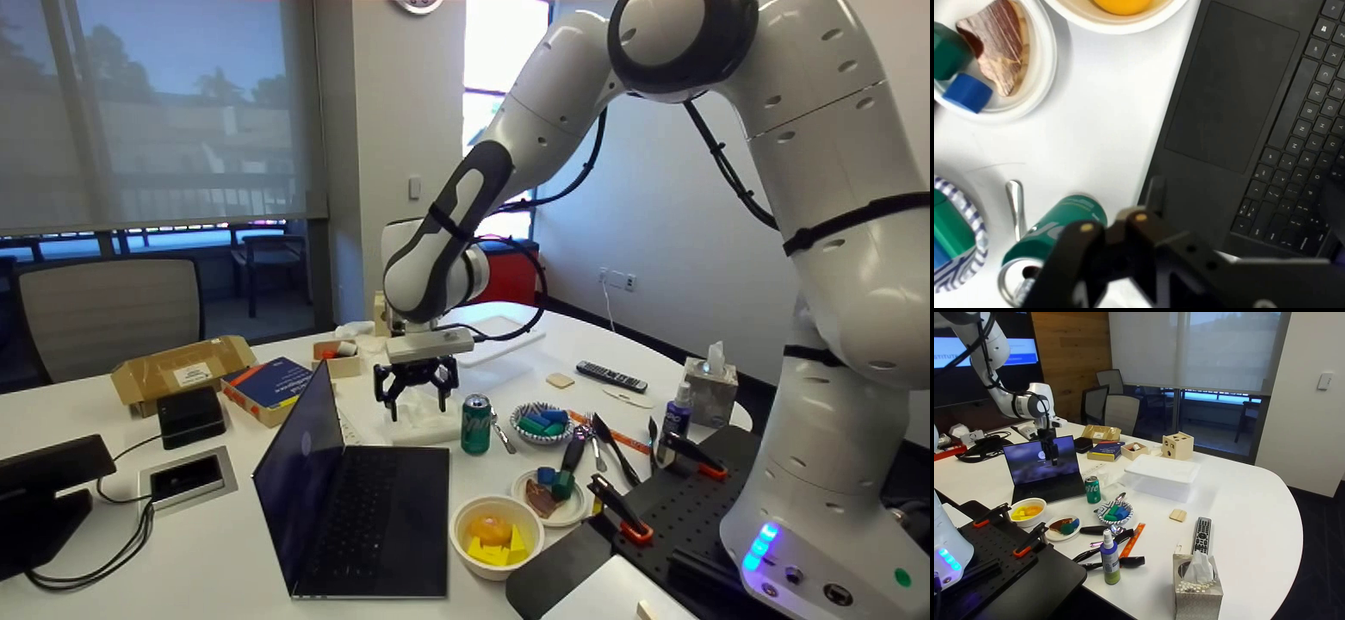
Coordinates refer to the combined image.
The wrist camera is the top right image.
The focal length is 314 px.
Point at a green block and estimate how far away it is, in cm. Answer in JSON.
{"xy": [938, 51], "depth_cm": 28.8}
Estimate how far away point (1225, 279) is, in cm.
7.9
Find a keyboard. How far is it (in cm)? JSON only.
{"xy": [1320, 124], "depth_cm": 31.9}
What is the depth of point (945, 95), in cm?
30.7
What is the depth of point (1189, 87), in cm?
31.2
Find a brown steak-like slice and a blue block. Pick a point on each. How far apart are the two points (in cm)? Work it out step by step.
Brown steak-like slice: pixel (996, 47), depth ~ 30.3 cm
Blue block: pixel (967, 93), depth ~ 30.8 cm
Gap in the image plane ~ 5.3 cm
Depth gap = 30.8 - 30.3 = 0.5 cm
Straight-line distance = sqrt(gap in the image plane**2 + depth gap**2) = sqrt(5.3**2 + 0.5**2) = 5.3 cm
